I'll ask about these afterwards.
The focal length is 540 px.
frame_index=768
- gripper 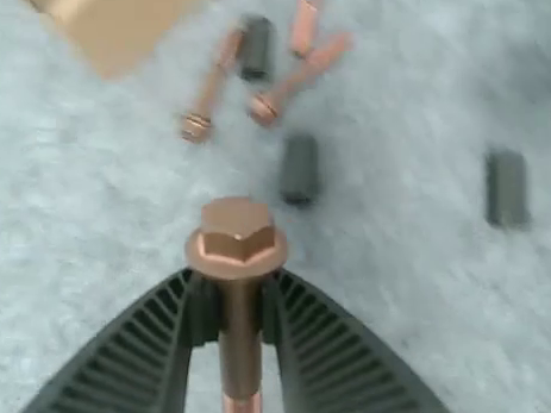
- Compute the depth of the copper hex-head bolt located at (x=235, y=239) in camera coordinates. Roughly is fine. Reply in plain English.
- From the look of it, the copper hex-head bolt located at (x=235, y=239) is 4 inches from the camera.
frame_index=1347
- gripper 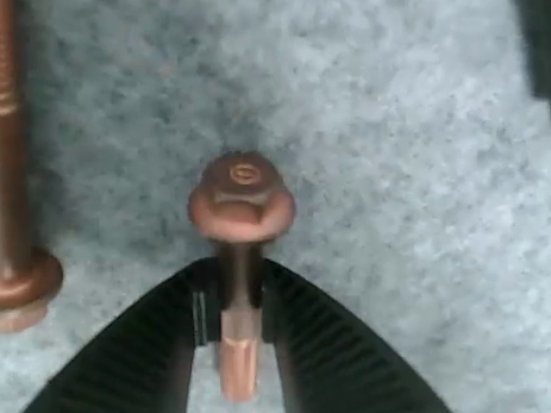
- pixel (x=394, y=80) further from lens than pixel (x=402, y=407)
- Yes.
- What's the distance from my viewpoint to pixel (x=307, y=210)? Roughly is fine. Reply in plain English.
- Relative to the camera, pixel (x=307, y=210) sits at a depth of 5 inches.
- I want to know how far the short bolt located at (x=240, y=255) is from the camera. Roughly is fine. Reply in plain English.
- Seen from the camera, the short bolt located at (x=240, y=255) lies at a depth of 4 inches.
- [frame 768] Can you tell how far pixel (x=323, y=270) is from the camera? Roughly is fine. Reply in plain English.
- From the look of it, pixel (x=323, y=270) is 11 inches from the camera.
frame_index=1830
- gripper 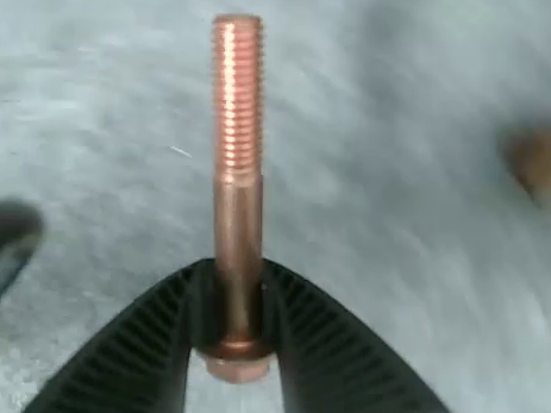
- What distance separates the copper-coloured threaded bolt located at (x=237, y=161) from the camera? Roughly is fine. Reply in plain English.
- In this image, the depth of the copper-coloured threaded bolt located at (x=237, y=161) is roughly 4 inches.
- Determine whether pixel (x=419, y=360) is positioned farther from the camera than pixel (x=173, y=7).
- Yes.
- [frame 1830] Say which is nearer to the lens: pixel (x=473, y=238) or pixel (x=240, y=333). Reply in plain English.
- Of pixel (x=473, y=238) and pixel (x=240, y=333), the camera is closer to pixel (x=240, y=333).
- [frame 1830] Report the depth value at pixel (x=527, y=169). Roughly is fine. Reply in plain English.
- The camera's distance to pixel (x=527, y=169) comes out to 6 inches.
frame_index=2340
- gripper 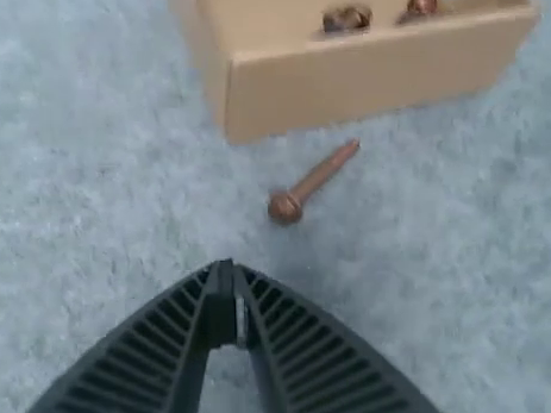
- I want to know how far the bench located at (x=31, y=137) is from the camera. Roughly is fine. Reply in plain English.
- The camera's distance to the bench located at (x=31, y=137) comes out to 12 inches.
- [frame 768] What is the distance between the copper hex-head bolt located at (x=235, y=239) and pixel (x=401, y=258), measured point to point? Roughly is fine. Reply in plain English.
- The actual distance between the copper hex-head bolt located at (x=235, y=239) and pixel (x=401, y=258) is close to 7 inches.
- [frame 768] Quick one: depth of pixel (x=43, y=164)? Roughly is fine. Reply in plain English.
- From where the picture was taken, pixel (x=43, y=164) is about 13 inches away.
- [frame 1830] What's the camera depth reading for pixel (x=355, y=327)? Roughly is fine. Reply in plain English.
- From the lens, pixel (x=355, y=327) is about 4 inches away.
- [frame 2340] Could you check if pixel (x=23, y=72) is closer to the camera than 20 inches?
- Yes.
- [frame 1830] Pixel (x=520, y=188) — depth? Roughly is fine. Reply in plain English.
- Relative to the camera, pixel (x=520, y=188) sits at a depth of 7 inches.
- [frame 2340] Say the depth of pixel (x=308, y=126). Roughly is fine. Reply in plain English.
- Along the camera's viewing axis, pixel (x=308, y=126) is 13 inches out.
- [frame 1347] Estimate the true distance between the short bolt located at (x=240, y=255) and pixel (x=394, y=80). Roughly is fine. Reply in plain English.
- The vector from the short bolt located at (x=240, y=255) to pixel (x=394, y=80) has a length of 2 inches.
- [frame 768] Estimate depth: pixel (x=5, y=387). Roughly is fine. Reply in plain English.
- The range from the camera to pixel (x=5, y=387) is 11 inches.
